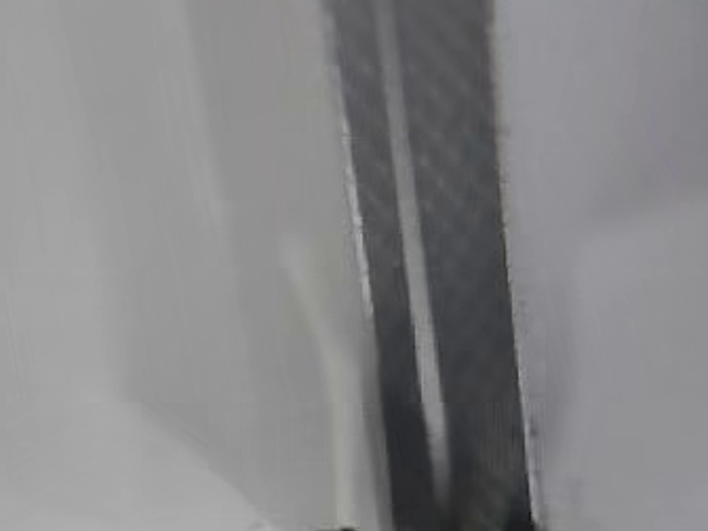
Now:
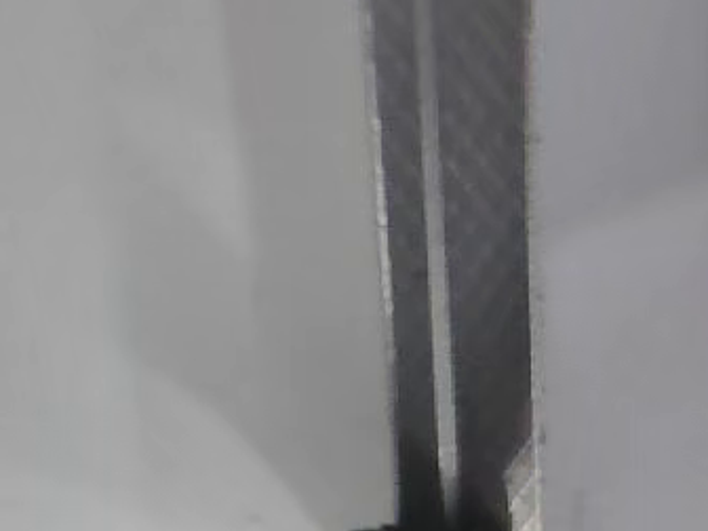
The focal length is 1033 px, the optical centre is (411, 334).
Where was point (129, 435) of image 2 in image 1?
[137, 446]
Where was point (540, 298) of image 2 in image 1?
[533, 294]
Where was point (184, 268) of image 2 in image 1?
[183, 280]
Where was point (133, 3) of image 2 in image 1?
[123, 22]
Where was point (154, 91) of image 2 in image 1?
[147, 107]
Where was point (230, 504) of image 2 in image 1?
[239, 511]
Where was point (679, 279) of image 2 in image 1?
[673, 271]
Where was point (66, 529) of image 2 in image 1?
out of view
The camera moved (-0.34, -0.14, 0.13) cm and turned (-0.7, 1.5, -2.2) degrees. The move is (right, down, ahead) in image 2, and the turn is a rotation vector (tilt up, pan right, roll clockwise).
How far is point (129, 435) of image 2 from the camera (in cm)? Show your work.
Match in image 1: (137, 446)
Lens distortion: small
Without the rotation = (137, 446) rotated by (0.7, -1.5, 2.2) degrees = (104, 423)
Shift in x = 104 - 129 = -25 px
Pixels from centre = 104 - 411 = -307 px
Depth = (focal length * move right - pixels from centre * move ahead) / shift = (1033 * (-0.34) - (-307) * 0.13) / (-25) = (-351.22 - (-39.91)) / (-25) = -311.31 / (-25) = 12.5 cm
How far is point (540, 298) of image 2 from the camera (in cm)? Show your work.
Match in image 1: (533, 294)
Lens distortion: small
Without the rotation = (533, 294) rotated by (0.7, -1.5, 2.2) degrees = (507, 286)
Shift in x = 507 - 540 = -33 px
Pixels from centre = 507 - 411 = 96 px
Depth = (focal length * move right - pixels from centre * move ahead) / shift = (1033 * (-0.34) - 96 * 0.13) / (-33) = (-351.22 - 12.48) / (-33) = -363.7 / (-33) = 11.0 cm
